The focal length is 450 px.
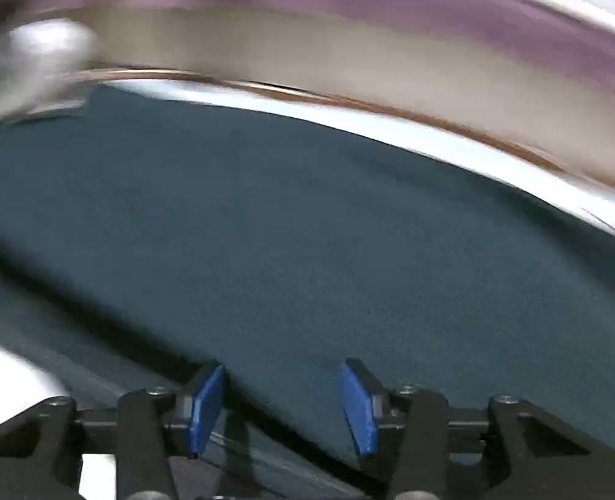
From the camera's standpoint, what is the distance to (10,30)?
1.199ft

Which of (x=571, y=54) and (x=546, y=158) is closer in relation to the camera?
(x=571, y=54)

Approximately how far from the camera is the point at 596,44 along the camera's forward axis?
9.95 inches

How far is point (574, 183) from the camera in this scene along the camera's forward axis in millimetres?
305

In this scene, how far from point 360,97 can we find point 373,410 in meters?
0.336

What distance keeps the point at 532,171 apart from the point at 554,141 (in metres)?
0.044

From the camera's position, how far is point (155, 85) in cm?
43.7

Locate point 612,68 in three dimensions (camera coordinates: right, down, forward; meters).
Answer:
(0.223, -0.134, 0.257)

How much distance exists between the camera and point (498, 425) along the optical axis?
82 mm

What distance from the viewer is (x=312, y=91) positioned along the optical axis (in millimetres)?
404

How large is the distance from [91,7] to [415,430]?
545 millimetres

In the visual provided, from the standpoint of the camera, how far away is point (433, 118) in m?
0.367

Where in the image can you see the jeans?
[289, 224]

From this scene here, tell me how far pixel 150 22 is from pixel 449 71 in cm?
31.3

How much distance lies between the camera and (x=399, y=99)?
37.2cm

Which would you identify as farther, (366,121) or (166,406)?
(366,121)

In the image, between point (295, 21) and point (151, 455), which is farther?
point (295, 21)

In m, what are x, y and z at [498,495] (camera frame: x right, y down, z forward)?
(0.029, 0.036, 0.057)
